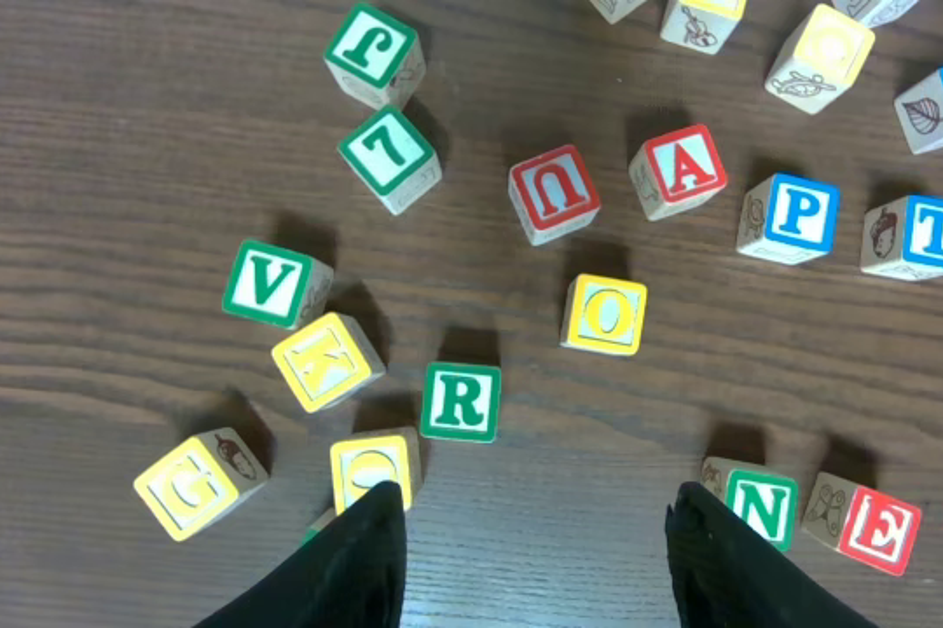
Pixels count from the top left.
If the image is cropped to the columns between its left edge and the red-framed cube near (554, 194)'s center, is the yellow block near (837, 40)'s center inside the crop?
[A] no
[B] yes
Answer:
[A]
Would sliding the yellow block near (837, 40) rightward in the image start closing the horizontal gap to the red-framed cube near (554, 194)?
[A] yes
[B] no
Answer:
[B]
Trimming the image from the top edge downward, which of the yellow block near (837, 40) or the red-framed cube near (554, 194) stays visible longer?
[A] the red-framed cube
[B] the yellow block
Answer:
[A]
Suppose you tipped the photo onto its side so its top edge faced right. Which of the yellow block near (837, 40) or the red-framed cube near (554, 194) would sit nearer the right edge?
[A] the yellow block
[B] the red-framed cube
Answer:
[A]
